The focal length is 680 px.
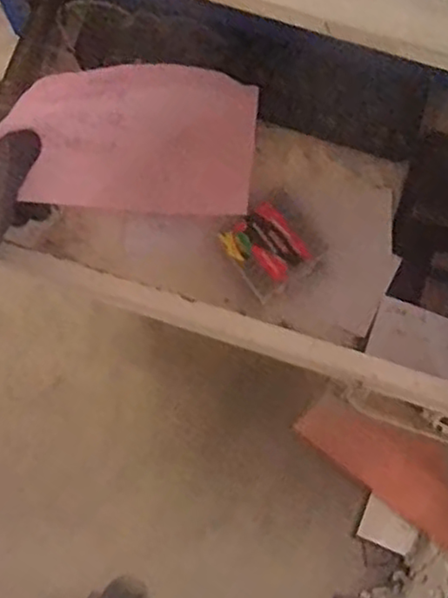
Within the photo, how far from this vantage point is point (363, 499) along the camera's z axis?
4.843 ft

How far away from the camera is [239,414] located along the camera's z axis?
4.971 feet

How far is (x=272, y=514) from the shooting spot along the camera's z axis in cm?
148.7

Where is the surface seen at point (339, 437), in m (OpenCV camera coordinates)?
(0.254, 0.300, 1.491)

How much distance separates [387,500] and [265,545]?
0.908 feet

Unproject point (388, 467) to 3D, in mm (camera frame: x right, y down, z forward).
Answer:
(357, 363, 1474)

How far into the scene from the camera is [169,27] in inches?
20.85

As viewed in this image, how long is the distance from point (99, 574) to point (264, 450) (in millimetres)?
418

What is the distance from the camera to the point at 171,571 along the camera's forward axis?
1460 millimetres

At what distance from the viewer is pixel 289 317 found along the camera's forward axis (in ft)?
1.701

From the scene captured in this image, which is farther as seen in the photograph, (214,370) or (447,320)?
(214,370)

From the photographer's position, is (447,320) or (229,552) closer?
(447,320)

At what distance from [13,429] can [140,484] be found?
298 millimetres

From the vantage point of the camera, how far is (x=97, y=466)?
58.51 inches

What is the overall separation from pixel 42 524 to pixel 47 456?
136mm

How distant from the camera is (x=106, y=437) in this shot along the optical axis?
1.499 metres

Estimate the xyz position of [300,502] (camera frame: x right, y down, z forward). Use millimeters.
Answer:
(167, 438, 1488)

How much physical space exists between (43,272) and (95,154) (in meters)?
1.102

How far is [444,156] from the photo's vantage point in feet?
1.736

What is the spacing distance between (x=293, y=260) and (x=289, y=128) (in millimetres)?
117

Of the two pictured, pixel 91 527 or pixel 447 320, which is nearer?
pixel 447 320
